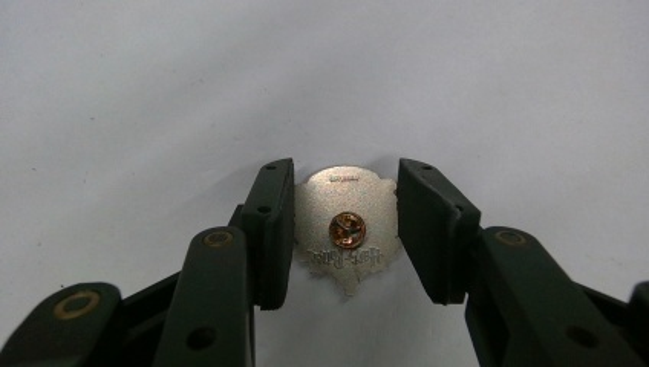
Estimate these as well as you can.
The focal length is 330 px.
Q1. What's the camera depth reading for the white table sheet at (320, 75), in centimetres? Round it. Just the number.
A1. 11

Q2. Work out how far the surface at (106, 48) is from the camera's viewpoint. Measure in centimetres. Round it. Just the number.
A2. 11

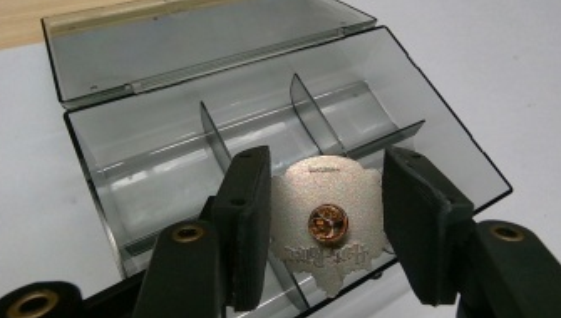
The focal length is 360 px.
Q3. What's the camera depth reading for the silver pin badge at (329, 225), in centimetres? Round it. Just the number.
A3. 10

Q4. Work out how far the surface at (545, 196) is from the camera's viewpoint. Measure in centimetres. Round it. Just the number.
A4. 24

